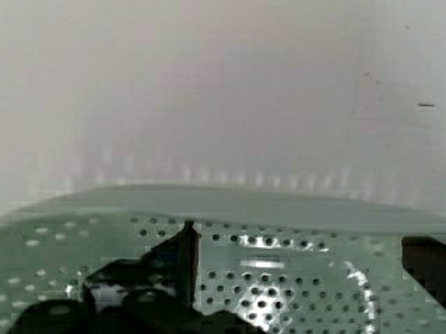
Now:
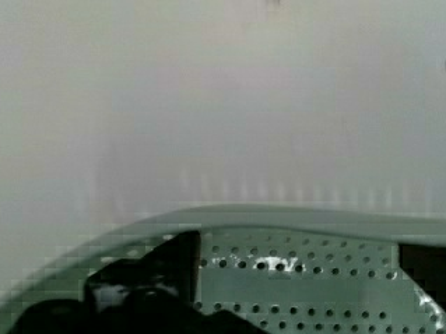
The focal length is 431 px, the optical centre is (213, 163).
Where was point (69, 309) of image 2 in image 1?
on the gripper
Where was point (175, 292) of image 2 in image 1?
on the gripper
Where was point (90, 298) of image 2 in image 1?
on the gripper
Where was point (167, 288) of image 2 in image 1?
on the gripper
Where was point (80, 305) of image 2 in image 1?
on the gripper
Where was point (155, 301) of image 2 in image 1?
on the gripper
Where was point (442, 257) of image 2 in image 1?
on the gripper
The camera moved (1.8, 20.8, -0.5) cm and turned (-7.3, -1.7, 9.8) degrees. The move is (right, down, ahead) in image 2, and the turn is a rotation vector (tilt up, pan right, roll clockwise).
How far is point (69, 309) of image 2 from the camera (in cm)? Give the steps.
Same point in image 1: it moves with the camera, so can't triangulate
Depth ≈ 9.6 cm
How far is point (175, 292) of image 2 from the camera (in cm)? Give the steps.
Same point in image 1: it moves with the camera, so can't triangulate
Depth ≈ 11.2 cm
